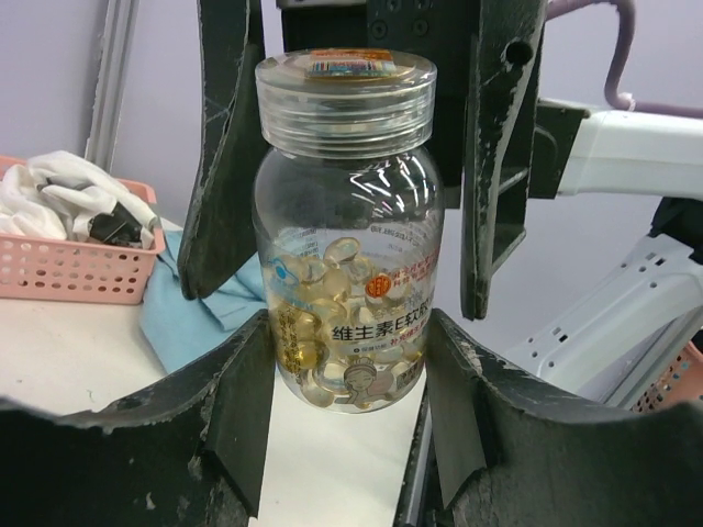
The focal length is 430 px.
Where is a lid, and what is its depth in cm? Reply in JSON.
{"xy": [331, 103], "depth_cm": 8.5}
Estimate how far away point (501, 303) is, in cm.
71.1
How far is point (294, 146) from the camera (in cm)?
9.3
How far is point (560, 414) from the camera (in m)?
0.062
